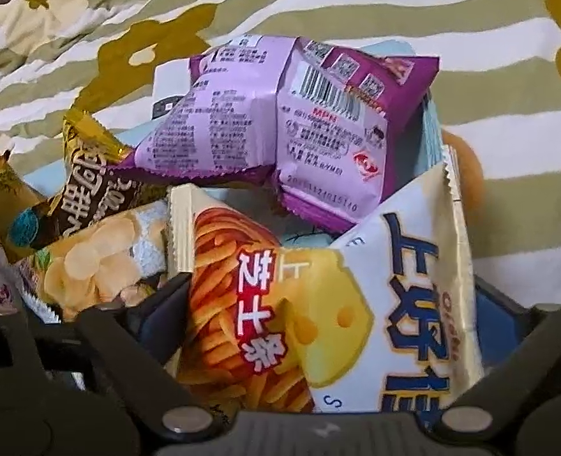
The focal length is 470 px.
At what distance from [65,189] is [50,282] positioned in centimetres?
6.2

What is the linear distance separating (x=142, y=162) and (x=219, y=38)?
0.508 meters

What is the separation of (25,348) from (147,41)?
75.0cm

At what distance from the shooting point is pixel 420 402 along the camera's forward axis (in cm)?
10.7

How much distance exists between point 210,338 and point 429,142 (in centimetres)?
14.9

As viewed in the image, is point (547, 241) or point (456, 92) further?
point (456, 92)

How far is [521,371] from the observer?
0.221 ft

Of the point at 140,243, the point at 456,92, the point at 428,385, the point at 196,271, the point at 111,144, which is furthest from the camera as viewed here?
the point at 456,92

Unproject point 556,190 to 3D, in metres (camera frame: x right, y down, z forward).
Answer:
(0.255, -0.030, 0.389)

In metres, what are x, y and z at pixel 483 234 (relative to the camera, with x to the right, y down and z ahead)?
(0.182, 0.009, 0.403)

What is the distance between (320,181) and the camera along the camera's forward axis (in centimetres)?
18.4

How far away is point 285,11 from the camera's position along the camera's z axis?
57.4 cm

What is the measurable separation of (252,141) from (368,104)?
5.3 cm

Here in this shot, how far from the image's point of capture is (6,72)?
2.922 ft

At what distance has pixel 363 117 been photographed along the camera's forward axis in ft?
0.627

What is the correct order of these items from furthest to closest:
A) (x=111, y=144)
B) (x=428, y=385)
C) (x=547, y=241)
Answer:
(x=547, y=241)
(x=111, y=144)
(x=428, y=385)

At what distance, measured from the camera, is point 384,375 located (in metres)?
0.108

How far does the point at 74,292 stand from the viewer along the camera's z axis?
0.177 meters

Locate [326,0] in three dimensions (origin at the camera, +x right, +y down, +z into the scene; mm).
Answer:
(56, -290, 559)

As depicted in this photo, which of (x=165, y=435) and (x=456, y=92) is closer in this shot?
(x=165, y=435)

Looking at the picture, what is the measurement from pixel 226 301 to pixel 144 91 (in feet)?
1.962

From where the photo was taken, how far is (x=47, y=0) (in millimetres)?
867
